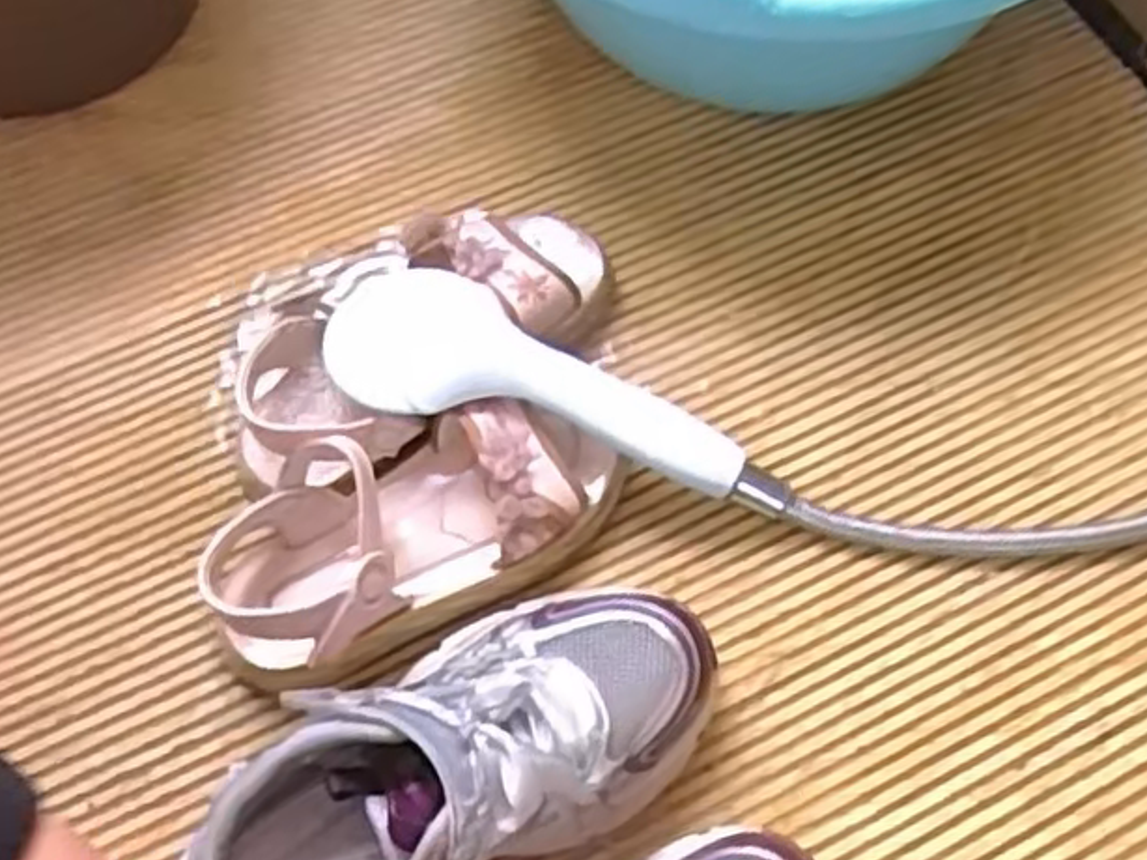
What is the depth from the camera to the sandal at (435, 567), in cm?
54.3
